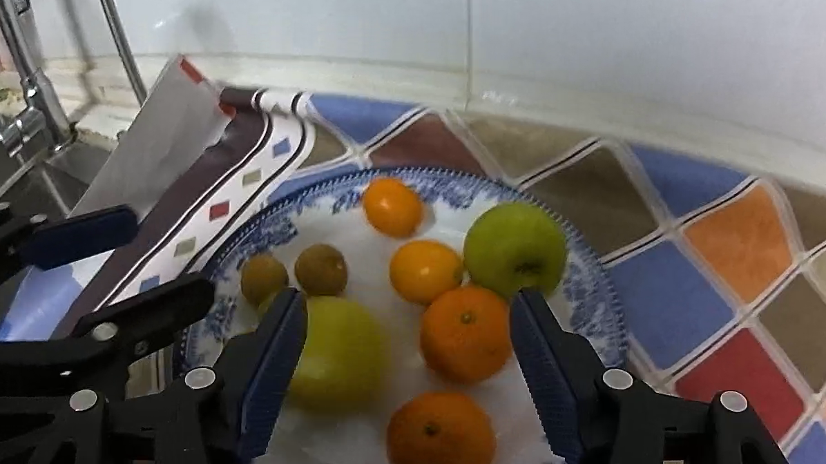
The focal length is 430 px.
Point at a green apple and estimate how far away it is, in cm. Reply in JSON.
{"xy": [513, 248], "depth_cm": 18.0}
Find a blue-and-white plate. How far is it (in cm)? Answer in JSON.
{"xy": [594, 291], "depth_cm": 19.1}
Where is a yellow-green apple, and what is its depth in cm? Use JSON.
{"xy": [341, 350], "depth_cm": 15.2}
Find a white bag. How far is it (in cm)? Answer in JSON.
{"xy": [160, 140], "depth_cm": 28.1}
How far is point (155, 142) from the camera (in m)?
0.277
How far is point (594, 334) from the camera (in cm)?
17.4
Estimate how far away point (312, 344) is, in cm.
15.2
